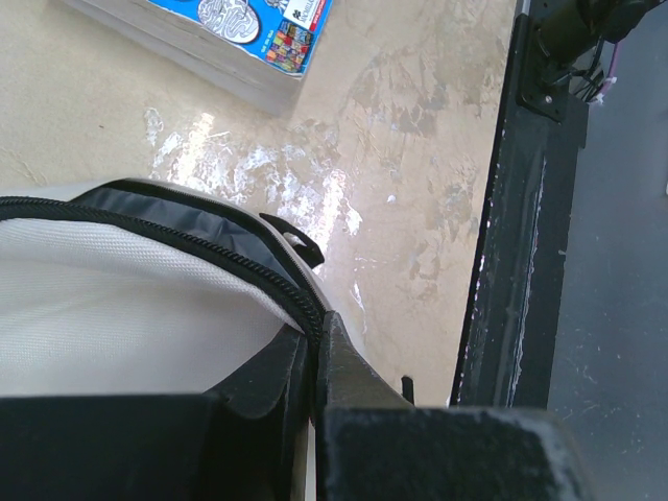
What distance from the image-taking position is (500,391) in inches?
15.96

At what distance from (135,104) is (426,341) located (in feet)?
1.073

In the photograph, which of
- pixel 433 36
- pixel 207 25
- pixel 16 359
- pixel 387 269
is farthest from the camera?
pixel 433 36

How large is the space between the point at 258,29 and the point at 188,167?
122mm

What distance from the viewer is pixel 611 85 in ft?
1.780

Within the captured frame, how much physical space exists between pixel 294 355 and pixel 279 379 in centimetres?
1.5

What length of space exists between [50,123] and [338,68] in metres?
0.252

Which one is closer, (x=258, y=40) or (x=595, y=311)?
(x=258, y=40)

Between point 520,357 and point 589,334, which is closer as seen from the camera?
point 520,357

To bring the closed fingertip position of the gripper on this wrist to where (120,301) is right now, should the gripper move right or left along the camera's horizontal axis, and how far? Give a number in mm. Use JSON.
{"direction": "left", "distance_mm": 102}

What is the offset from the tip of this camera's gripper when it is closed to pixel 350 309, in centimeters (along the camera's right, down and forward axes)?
(1.7, 2.5, 21.7)

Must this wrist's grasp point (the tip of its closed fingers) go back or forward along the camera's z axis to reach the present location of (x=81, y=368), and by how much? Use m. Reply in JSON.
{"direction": "forward", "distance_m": 0.078}

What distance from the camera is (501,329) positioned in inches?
16.48

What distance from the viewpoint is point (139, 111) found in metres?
0.324

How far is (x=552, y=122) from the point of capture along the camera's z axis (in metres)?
0.492

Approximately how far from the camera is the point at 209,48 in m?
0.315

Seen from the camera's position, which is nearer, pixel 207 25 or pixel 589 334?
pixel 207 25

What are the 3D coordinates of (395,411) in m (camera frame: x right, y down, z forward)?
(0.005, 0.013, 0.034)

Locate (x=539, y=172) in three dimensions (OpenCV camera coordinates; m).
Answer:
(0.231, -0.095, 0.471)

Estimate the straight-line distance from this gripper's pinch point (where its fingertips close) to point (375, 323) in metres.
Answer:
0.231

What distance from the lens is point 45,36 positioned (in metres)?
0.308

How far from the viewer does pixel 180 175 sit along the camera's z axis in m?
0.329

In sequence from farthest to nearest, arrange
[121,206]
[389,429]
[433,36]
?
1. [433,36]
2. [121,206]
3. [389,429]

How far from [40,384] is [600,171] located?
0.600 m

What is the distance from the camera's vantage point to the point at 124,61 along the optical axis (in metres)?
0.326

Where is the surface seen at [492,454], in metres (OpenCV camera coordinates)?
(0.012, 0.016, 0.032)

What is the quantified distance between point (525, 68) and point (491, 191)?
0.168 metres
